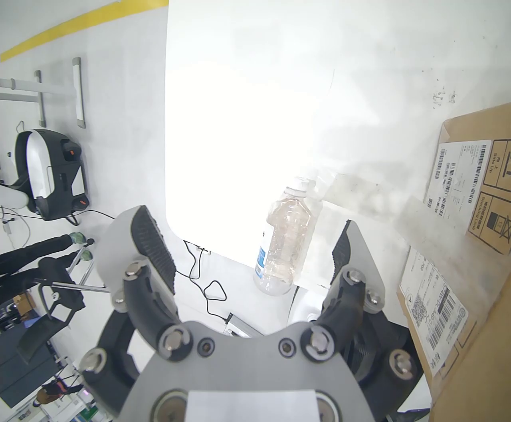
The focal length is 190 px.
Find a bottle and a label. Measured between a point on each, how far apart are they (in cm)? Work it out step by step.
Bottle: at (288, 221), depth ≈ 28.3 cm
Label: at (268, 229), depth ≈ 27.0 cm
Offset in the image plane ≈ 3.2 cm
Depth offset = 28.3 - 27.0 = 1.3 cm
Distance = √(offset in the image plane² + depth offset²) = √(3.2² + 1.3²) = 3.5 cm
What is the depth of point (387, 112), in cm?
22.1
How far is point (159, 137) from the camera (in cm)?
113.3
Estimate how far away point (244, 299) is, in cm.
120.3
